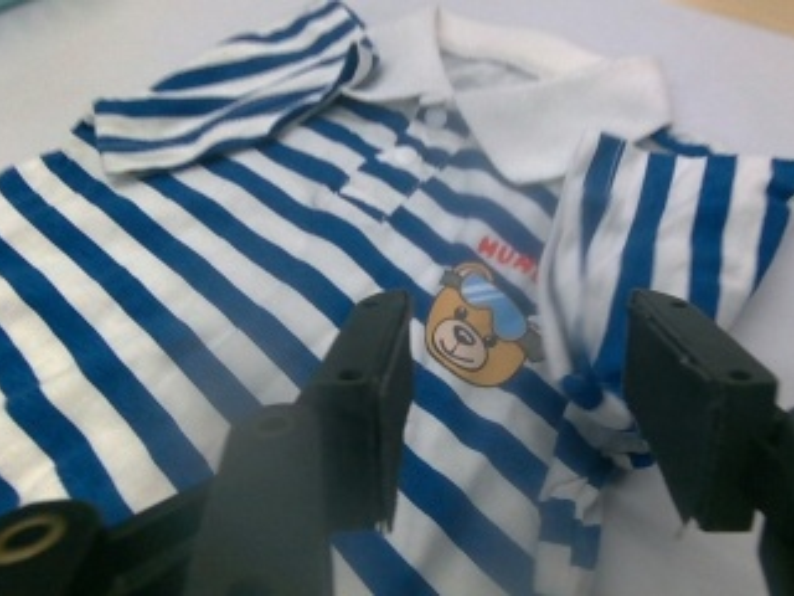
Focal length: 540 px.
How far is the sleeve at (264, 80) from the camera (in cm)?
21.8
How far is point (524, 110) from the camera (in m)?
0.191
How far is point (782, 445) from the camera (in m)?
0.063
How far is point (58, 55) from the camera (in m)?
0.272
